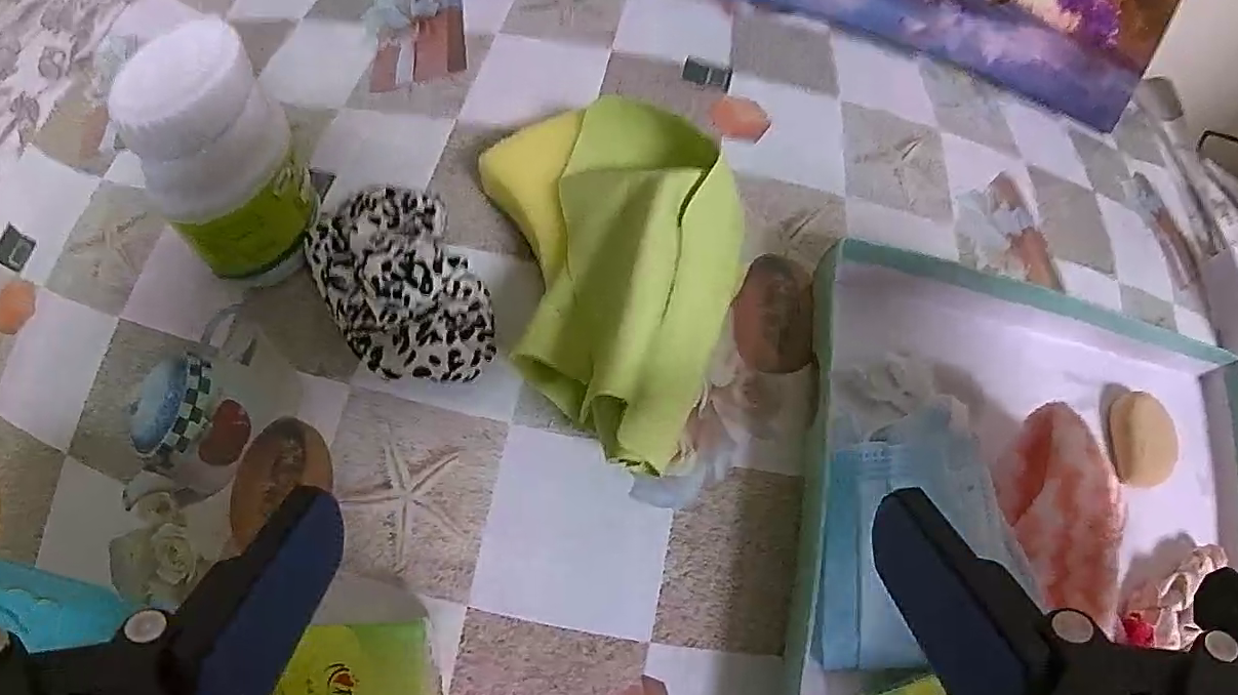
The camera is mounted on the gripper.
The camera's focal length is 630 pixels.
Width of the lime cloth at 626,207 greater than 10 cm?
Answer:
no
If I drew a straight line from the lime cloth at 626,207 to the spotted scrunchie at 409,304, how long would it be (cm)? No need to be exact.
Answer:
about 8 cm
